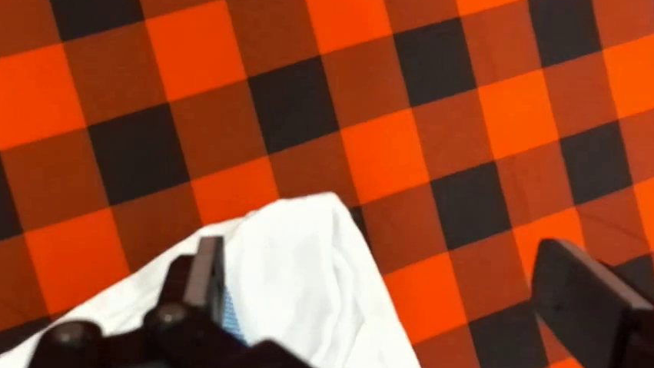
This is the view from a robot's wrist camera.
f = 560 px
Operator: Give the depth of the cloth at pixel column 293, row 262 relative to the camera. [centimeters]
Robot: Roughly 27 centimeters.
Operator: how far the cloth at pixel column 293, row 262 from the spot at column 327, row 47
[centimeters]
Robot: Roughly 11 centimeters in a straight line.
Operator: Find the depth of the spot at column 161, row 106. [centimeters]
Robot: Approximately 27 centimeters.
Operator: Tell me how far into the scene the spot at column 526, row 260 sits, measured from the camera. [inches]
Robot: Maybe 13 inches.
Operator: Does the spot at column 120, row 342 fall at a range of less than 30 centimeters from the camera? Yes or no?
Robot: yes
